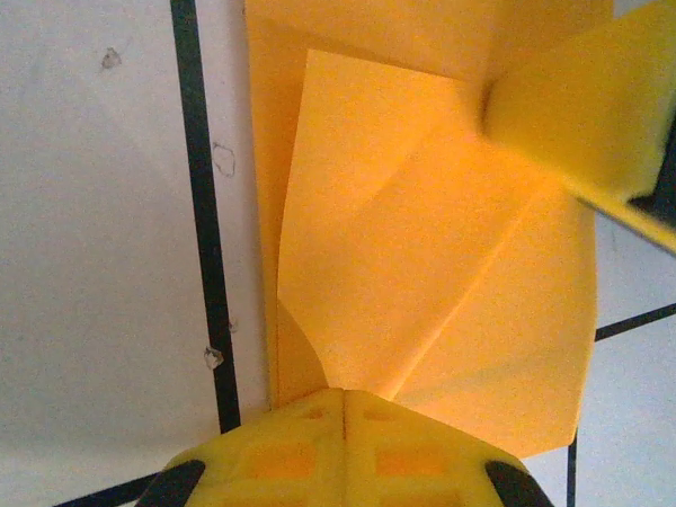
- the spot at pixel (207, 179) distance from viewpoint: 7.6 cm
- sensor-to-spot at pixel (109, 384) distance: 7.4 cm
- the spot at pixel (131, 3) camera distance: 6.8 cm
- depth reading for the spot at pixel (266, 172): 8.0 cm
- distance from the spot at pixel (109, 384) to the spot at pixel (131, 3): 6.1 cm
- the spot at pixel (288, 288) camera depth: 8.5 cm
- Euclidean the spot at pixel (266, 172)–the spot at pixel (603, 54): 6.2 cm
